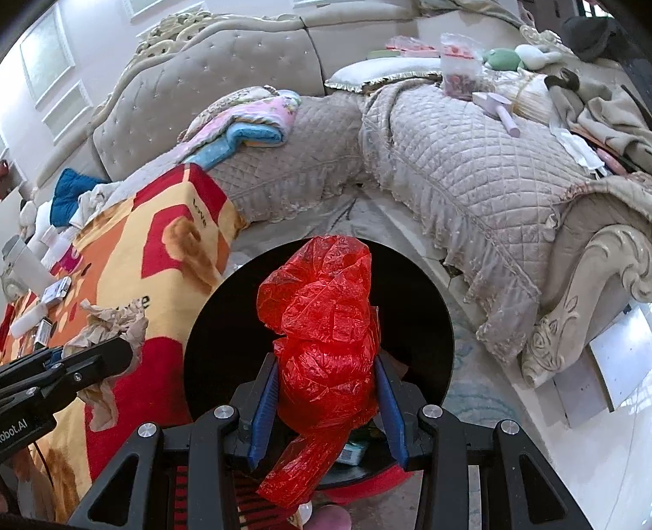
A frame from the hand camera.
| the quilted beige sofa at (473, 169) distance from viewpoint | 493 mm |
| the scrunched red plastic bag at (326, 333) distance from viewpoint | 101 mm |
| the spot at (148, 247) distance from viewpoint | 283 mm |
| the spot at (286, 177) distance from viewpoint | 1022 mm |
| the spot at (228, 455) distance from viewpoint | 58 mm |
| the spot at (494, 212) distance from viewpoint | 453 mm |
